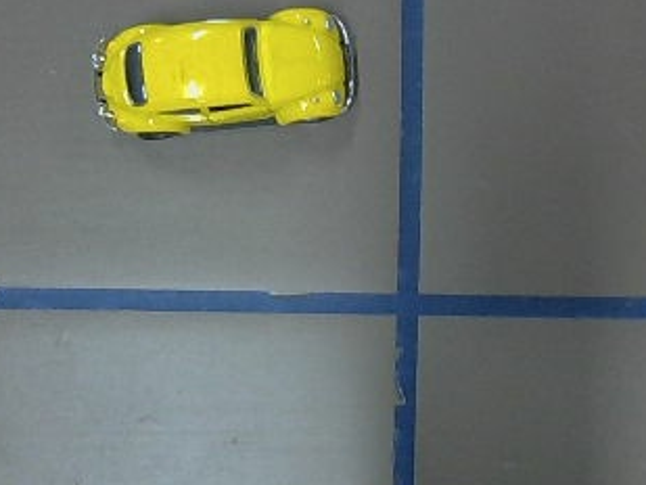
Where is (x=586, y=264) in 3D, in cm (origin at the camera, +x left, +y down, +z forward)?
(-12.0, 1.0, 43.3)

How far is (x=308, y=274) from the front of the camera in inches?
17.33

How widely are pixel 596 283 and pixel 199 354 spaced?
184mm

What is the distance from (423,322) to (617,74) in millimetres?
142

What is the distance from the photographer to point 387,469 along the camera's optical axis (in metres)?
0.440

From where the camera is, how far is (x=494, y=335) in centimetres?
43.6

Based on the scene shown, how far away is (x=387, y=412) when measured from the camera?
1.442 ft

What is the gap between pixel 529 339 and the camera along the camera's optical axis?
0.435m

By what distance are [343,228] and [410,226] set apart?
30mm

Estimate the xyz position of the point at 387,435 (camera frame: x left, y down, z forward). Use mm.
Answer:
(-30, 89, 440)

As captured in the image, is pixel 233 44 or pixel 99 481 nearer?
pixel 233 44

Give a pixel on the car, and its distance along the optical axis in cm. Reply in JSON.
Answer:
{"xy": [224, 74], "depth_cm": 41.3}

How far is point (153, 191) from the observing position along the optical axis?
0.443 m

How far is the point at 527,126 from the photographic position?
1.422 ft

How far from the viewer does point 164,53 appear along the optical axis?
0.415 m

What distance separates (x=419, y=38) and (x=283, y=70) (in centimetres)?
6.6
